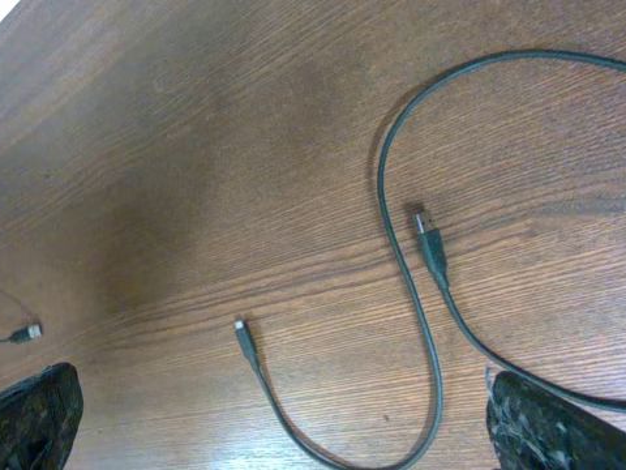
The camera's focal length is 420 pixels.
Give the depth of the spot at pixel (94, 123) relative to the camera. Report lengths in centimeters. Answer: I'd say 41.6 cm.
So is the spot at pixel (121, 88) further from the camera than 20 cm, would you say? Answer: yep
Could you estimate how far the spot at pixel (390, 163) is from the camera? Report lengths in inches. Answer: About 11.3 in.
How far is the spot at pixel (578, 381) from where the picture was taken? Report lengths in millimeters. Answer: Around 247 mm.
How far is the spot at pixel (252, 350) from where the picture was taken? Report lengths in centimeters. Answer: Somewhere near 33.8 cm.
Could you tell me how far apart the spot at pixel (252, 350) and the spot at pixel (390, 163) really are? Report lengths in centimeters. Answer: I get 18.0 cm.
